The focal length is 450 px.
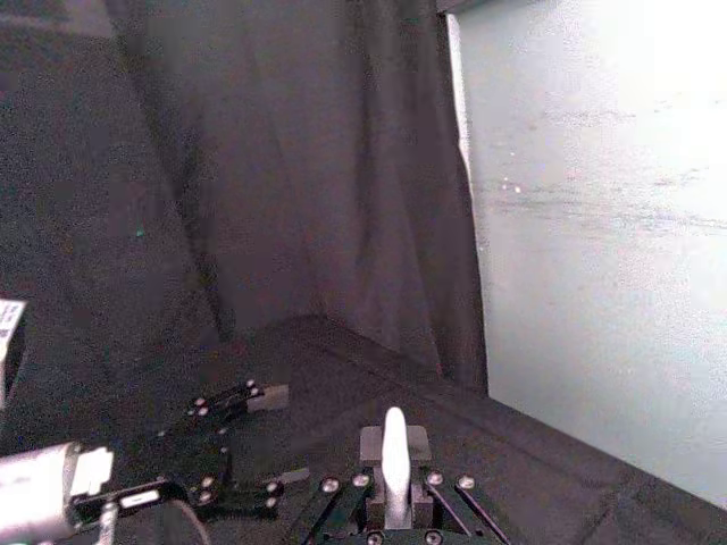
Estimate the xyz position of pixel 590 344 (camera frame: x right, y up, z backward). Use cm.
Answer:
(37.3, -11.8, -73.1)

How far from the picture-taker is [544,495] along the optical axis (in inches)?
14.73

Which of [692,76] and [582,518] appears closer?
[582,518]

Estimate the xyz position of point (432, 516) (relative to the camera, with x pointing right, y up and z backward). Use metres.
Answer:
(0.021, -0.074, -0.135)

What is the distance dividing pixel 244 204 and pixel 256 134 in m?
0.119

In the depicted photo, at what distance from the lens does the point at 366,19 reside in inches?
28.91

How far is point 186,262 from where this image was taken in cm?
74.6

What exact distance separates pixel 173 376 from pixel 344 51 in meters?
0.597

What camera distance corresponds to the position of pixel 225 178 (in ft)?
2.423

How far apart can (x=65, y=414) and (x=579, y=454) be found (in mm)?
690

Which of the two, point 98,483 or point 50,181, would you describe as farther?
point 50,181

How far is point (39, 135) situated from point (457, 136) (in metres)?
0.637

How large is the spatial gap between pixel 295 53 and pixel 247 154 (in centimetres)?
18.0

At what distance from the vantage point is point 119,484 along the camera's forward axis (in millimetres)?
291

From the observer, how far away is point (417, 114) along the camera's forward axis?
778mm

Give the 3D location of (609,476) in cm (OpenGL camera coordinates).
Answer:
(21.0, -17.4, -37.8)

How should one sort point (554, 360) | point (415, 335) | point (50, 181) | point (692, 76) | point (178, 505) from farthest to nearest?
point (415, 335), point (554, 360), point (50, 181), point (692, 76), point (178, 505)

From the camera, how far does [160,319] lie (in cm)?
74.3

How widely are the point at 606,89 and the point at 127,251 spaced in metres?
0.731

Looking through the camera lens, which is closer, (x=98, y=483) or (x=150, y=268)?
(x=98, y=483)

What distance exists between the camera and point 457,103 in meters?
0.783

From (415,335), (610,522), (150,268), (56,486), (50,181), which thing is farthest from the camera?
(415,335)

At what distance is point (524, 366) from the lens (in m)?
0.862
